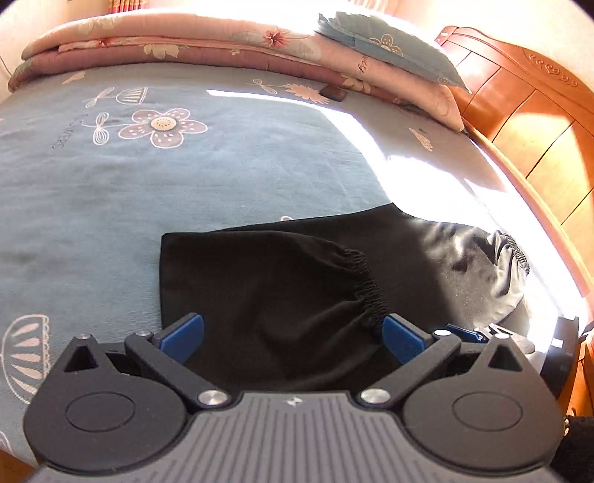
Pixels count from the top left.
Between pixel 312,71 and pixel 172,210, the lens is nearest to pixel 172,210.
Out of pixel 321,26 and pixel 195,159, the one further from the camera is pixel 321,26.
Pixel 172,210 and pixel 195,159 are 4.9 inches apart.
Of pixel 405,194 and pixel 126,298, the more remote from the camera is pixel 405,194.
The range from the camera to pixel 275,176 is 17.5 inches.
